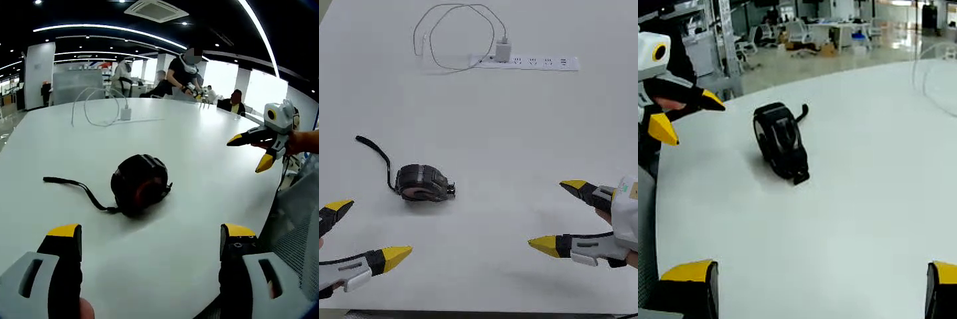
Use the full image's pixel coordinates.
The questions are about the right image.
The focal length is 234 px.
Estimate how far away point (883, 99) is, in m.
0.50
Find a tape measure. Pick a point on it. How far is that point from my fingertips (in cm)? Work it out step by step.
Where the fingertips would meet: at (830, 254), depth ≈ 12.5 cm
Tape measure: at (779, 139), depth ≈ 28.8 cm
Ahead = object depth − fingertip depth = 28.8 − 12.5 = 16.3 cm
Right of the fingertips ≈ -5.9 cm
Down from the fingertips ≈ -7.2 cm
Straight-line distance = √(ahead² + right² + down²) = √(16.3² + (-5.9)² + (-7.2)²) = 18.8 cm
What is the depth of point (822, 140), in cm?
37.4
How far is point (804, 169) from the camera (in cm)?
30.2
